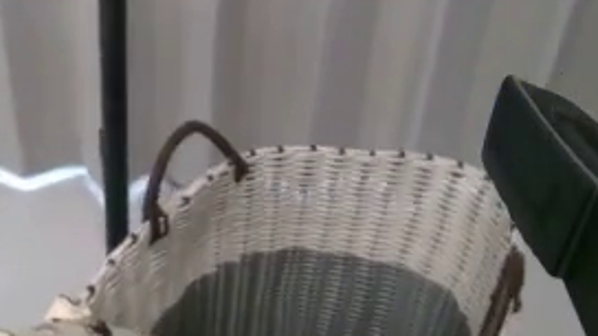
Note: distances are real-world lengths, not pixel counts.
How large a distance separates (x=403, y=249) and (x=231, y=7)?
0.552 metres

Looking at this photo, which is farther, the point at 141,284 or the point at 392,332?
the point at 392,332

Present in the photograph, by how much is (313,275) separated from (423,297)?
12.7 centimetres

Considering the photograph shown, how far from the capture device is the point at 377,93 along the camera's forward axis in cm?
138.4

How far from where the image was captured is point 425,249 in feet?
2.810

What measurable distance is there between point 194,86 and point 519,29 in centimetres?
59.6

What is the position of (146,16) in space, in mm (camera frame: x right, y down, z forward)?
(-267, -265, 1201)

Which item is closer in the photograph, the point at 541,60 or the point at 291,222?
the point at 291,222

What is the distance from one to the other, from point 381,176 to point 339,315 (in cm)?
19.8

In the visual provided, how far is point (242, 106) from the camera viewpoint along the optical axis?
1.356m

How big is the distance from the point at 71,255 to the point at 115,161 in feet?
1.905

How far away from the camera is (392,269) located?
876 millimetres

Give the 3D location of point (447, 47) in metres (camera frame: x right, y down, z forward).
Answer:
(0.263, -0.223, 1.349)

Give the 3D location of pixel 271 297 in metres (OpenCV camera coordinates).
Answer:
(-0.038, 0.158, 0.893)

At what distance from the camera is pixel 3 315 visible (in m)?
1.074

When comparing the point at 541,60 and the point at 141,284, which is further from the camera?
the point at 541,60

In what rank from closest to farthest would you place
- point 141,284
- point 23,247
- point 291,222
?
point 141,284, point 291,222, point 23,247

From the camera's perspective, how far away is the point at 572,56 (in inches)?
55.93

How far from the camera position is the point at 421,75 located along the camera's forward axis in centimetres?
137.0

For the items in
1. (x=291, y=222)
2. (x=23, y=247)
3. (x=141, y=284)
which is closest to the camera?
(x=141, y=284)

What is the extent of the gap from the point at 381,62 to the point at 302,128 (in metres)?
0.196

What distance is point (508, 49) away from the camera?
1.375 m

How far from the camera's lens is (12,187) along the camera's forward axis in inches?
51.76
